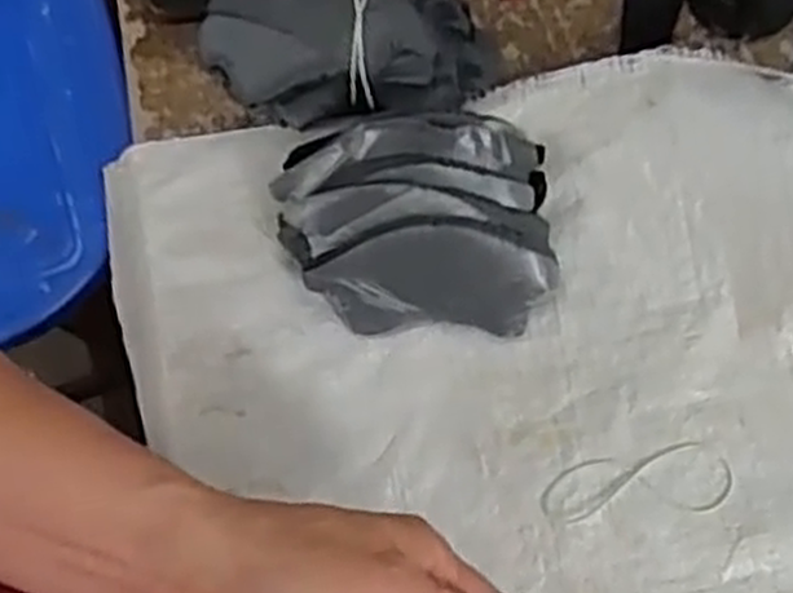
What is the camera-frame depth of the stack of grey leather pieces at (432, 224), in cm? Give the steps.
Edge pixels: (278, 227), (549, 227)
True size across the view ≈ 13.4 cm
Size in pixels = 549 - 278 = 271 px
Focal length ≈ 1030 px
Distance = focal length × true size / size in pixels = 1030 × 13.4 / 271 = 50.9 cm
